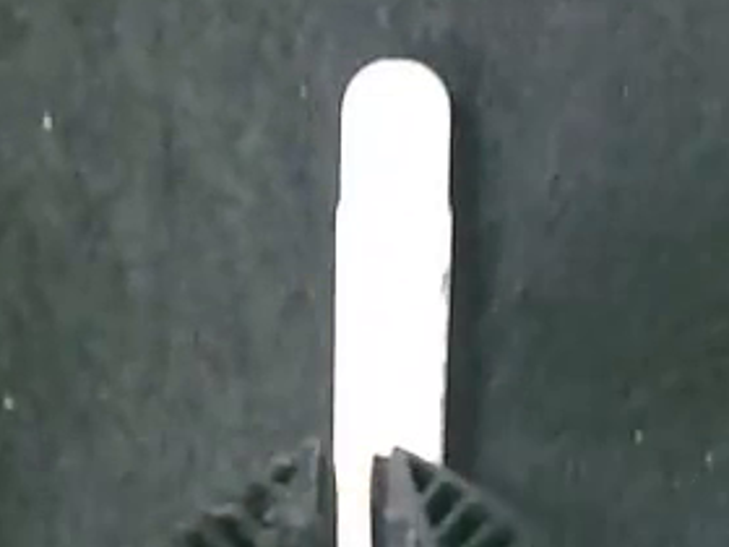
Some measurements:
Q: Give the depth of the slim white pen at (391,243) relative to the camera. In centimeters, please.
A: ~13.0 cm
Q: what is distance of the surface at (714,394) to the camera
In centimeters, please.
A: ~13.4 cm
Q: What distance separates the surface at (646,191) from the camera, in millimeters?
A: ~131 mm
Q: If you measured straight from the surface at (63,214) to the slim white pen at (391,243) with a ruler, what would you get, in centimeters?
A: ~3.8 cm
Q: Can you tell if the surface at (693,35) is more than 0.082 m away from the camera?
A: yes
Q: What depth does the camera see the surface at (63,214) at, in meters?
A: ~0.137 m
